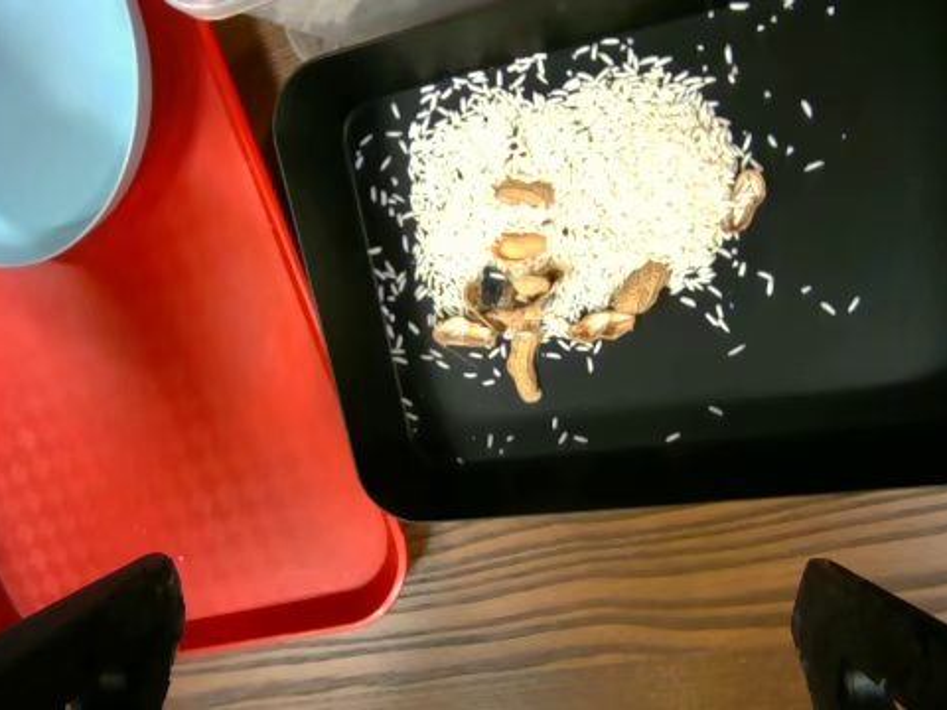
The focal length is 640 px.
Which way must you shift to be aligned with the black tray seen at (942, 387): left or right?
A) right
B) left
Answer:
A) right
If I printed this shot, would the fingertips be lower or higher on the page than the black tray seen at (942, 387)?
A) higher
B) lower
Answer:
B) lower
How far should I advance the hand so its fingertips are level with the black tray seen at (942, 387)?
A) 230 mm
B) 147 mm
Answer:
B) 147 mm
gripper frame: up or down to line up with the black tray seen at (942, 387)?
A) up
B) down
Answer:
B) down
